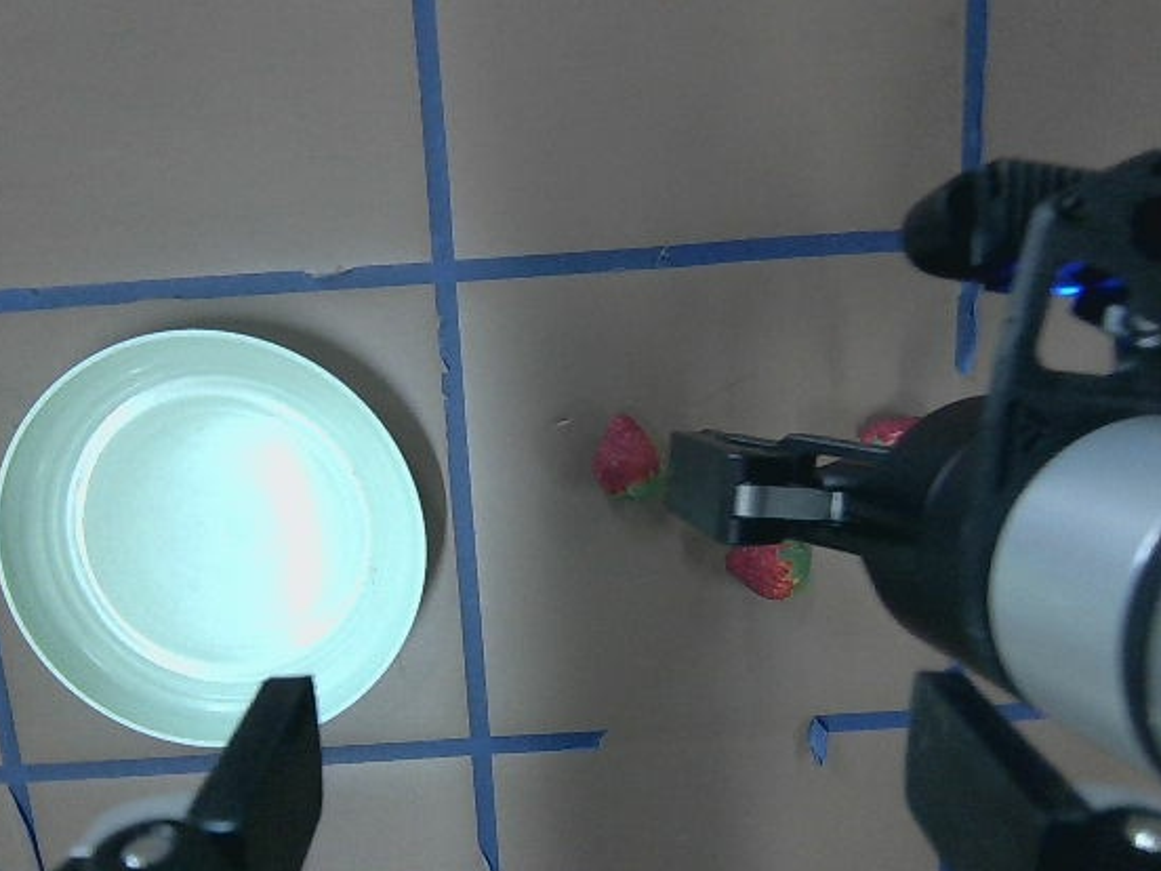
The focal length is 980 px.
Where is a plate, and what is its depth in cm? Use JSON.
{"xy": [209, 524], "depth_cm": 46.9}
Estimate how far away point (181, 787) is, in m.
0.505
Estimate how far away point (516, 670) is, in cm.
49.0
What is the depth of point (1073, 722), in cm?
20.0
